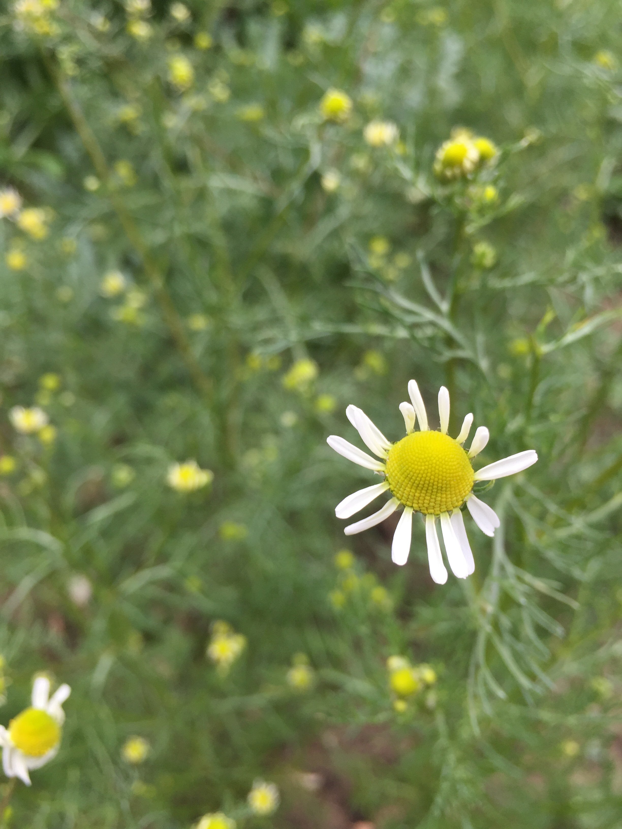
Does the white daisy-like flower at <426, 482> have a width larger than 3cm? no
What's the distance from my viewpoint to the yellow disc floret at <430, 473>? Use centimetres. 7.6cm
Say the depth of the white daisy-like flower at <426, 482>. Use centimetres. 7.6cm
